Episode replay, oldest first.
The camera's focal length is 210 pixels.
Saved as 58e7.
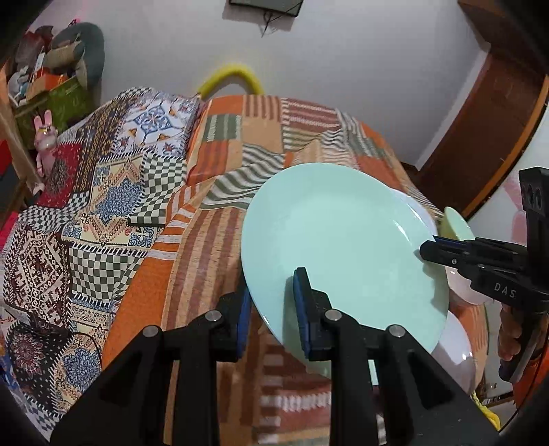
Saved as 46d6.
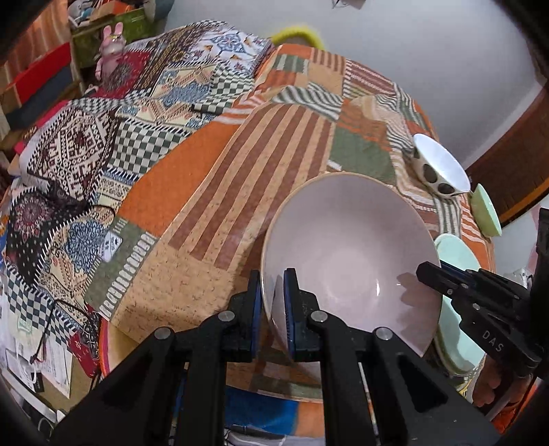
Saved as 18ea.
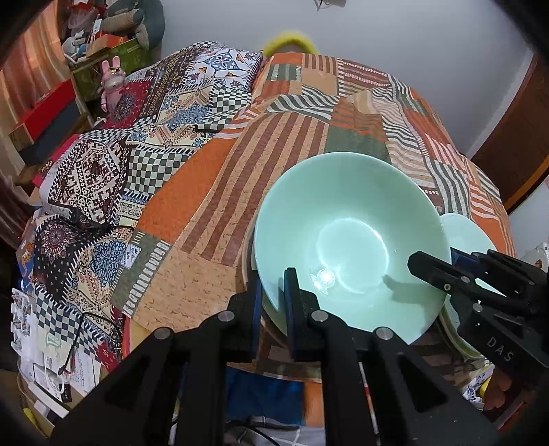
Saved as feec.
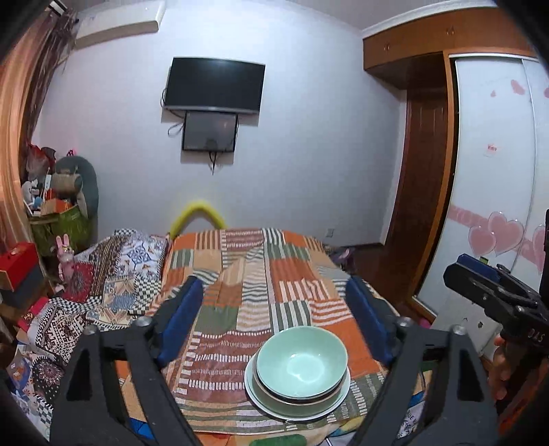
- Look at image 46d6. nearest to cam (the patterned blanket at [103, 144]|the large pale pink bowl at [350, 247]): large pale pink bowl
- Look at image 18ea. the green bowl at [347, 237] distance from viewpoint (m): 0.175
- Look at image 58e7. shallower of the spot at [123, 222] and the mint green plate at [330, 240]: mint green plate at [330, 240]
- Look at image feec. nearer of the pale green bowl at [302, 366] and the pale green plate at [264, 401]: pale green plate
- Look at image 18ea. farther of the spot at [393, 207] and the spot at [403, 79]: spot at [403, 79]
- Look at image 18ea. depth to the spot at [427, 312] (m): 0.113
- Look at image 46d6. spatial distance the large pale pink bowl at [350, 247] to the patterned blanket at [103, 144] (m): 0.483
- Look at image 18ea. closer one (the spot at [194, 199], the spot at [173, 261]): spot at [173, 261]
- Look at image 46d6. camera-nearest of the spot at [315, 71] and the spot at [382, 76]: spot at [315, 71]
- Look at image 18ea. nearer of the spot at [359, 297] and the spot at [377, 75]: spot at [359, 297]
